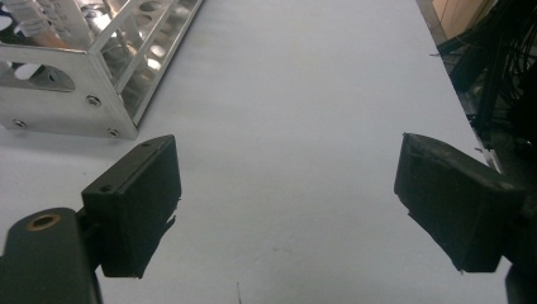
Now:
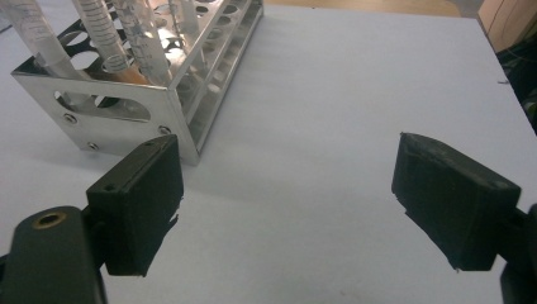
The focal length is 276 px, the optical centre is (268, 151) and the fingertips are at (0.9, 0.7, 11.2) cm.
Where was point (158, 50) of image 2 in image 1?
[73, 10]
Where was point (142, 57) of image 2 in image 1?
[56, 18]
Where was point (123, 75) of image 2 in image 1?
[39, 39]
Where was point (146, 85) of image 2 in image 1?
[62, 48]
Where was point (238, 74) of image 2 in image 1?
[182, 50]
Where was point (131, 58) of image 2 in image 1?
[49, 23]
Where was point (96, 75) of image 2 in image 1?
[8, 39]
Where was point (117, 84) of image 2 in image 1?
[29, 47]
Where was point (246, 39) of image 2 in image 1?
[190, 16]
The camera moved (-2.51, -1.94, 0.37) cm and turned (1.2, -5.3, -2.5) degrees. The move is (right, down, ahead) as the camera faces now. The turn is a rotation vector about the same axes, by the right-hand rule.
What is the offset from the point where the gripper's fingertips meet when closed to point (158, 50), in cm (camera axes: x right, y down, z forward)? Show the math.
Match in image 1: (73, 10)
Lens distortion: small
Without the rotation = (73, 10) rotated by (-1.2, 5.3, 2.5) degrees = (116, 18)
Disparity in x = 116 - 158 = -42 px
Pixels from centre = 116 - 268 = -152 px
Depth = (focal length * move right - pixels from centre * move ahead) / disparity = (276 * (-2.51) - (-152) * 0.37) / (-42) = (-692.76 - (-56.24)) / (-42) = -636.52 / (-42) = 15.2 cm
Right of the camera = (x - centre x) * depth / focal length = (158 - 268) * 15.2 / 276 = -6.1 cm
Down from the camera = (y - centre y) * depth / focal length = (50 - 151) * 15.2 / 276 = -5.6 cm
Offset = (right, down, depth) - fingertips = (-6.1, -5.6, 15.2) - (0.9, 0.7, 11.2) = (-7.0, -6.3, 4.0) cm
If I closed now, would that point be between the fingertips? no
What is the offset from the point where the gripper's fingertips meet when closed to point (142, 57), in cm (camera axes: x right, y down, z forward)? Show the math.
Match in image 1: (56, 18)
Lens distortion: small
Without the rotation = (56, 18) rotated by (-1.2, 5.3, 2.5) degrees = (101, 25)
Disparity in x = 101 - 142 = -41 px
Pixels from centre = 101 - 268 = -167 px
Depth = (focal length * move right - pixels from centre * move ahead) / disparity = (276 * (-2.51) - (-167) * 0.37) / (-41) = (-692.76 - (-61.79)) / (-41) = -630.97 / (-41) = 15.4 cm
Right of the camera = (x - centre x) * depth / focal length = (142 - 268) * 15.4 / 276 = -7.0 cm
Down from the camera = (y - centre y) * depth / focal length = (57 - 151) * 15.4 / 276 = -5.2 cm
Offset = (right, down, depth) - fingertips = (-7.0, -5.2, 15.4) - (0.9, 0.7, 11.2) = (-7.9, -5.9, 4.2) cm
If I closed now, would that point be between the fingertips? no
